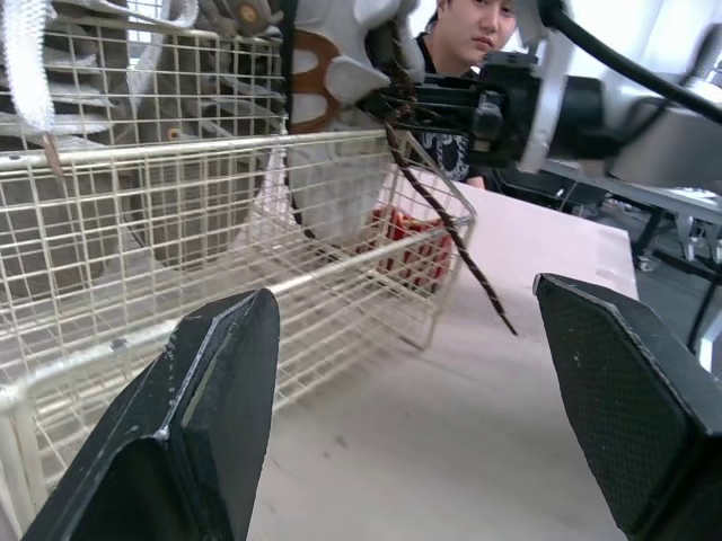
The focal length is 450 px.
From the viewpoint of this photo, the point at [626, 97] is 229 millimeters away.
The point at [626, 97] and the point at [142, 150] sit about 232 millimeters from each other.
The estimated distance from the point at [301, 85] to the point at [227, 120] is 51 millimeters.
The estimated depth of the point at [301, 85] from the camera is 243 millimeters.
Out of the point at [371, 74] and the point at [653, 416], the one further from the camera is the point at [371, 74].
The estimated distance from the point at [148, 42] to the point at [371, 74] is 115 millimeters.
